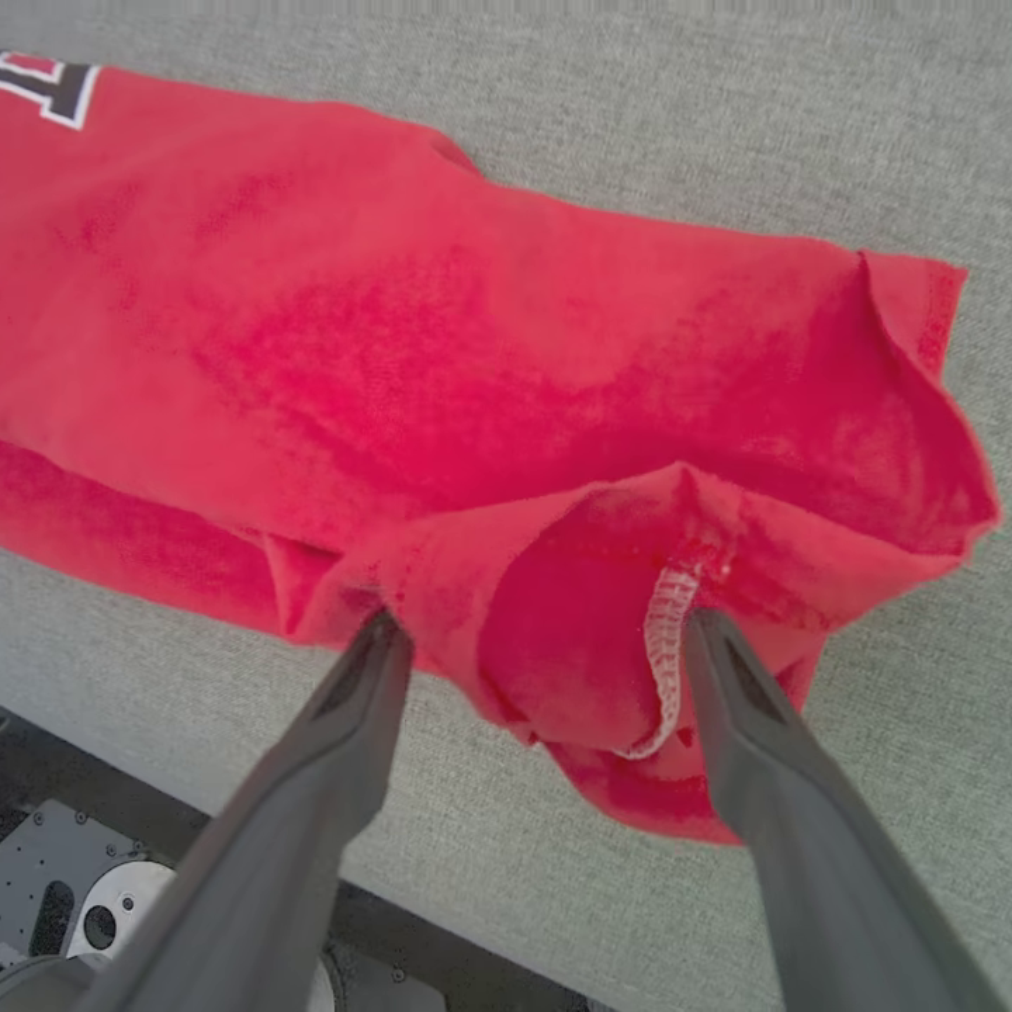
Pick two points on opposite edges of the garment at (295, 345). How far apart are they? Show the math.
Physical size: about 12.4 cm
Opposite edges: (224, 617), (358, 109)
Size in pixels = sqrt((358 - 224)^2 + (617 - 109)^2) = 525 px
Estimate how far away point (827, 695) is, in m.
0.150
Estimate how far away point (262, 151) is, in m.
0.149
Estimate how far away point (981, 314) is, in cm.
14.3
